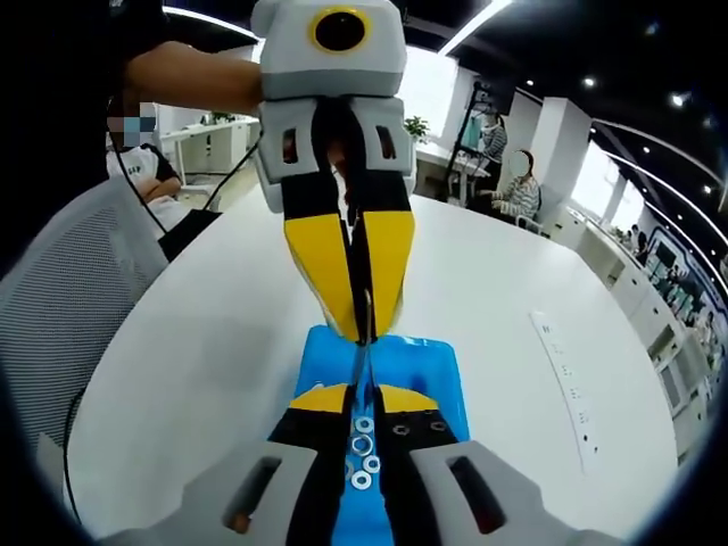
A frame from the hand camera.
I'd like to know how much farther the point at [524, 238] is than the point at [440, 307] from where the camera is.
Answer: 320 mm
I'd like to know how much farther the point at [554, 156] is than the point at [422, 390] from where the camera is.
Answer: 2290 mm
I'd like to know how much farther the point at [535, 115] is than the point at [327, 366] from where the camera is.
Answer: 2491 mm
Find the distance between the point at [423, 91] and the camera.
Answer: 2967 mm
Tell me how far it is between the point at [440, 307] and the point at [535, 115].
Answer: 4750 mm
